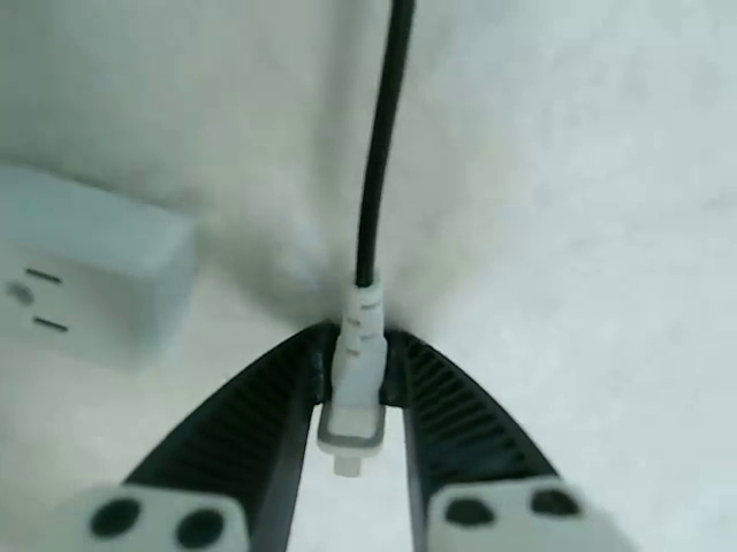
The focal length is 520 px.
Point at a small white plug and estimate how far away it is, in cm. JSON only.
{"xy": [351, 422], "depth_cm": 11.6}
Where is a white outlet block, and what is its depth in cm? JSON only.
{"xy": [98, 263], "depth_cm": 8.3}
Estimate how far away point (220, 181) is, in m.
0.097
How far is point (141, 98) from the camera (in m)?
0.090
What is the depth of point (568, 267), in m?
0.103
